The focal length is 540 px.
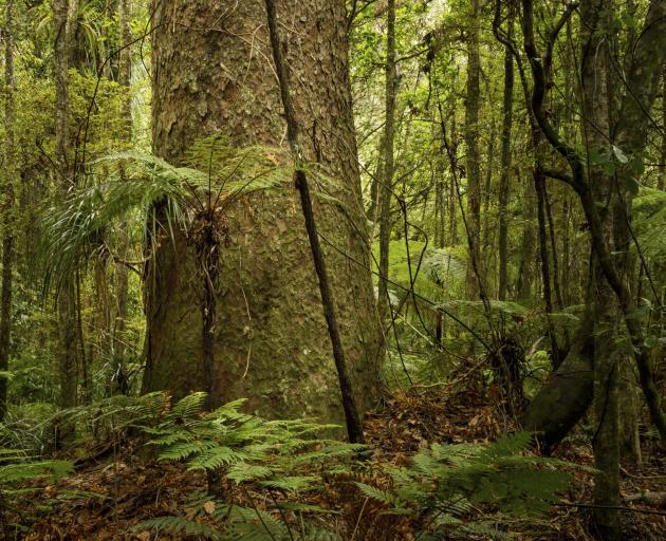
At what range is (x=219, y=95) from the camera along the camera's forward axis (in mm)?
3398

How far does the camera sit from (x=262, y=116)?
134 inches

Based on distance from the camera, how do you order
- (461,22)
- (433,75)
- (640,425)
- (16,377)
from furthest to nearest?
1. (16,377)
2. (433,75)
3. (461,22)
4. (640,425)

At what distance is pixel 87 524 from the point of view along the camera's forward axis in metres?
2.49

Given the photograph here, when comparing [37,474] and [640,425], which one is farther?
[640,425]

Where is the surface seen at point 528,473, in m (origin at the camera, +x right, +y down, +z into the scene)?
(0.62, 0.64, 1.72)

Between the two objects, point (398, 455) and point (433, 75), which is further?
point (433, 75)

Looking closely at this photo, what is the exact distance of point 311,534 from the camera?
1.84 meters

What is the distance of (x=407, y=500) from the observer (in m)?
1.95

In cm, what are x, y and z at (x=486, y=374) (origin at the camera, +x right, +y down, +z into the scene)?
(118, 80, 418)

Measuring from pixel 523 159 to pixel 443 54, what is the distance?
2.23 metres

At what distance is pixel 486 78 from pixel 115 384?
575 cm

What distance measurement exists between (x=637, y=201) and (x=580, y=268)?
2.97 m

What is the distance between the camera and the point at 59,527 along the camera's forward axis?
8.19 ft

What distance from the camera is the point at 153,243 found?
2549 mm

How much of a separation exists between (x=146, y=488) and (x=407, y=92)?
7602 mm

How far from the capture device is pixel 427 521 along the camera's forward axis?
79.7 inches

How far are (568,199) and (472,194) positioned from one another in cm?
172

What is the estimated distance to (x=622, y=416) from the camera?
11.7ft

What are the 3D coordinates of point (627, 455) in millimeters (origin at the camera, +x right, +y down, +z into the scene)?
(1972, 1243, 3645)

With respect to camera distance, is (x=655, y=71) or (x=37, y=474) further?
(x=655, y=71)

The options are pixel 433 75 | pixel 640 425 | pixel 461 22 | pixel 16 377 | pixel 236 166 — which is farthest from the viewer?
pixel 16 377

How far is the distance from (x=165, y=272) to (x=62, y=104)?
4216mm
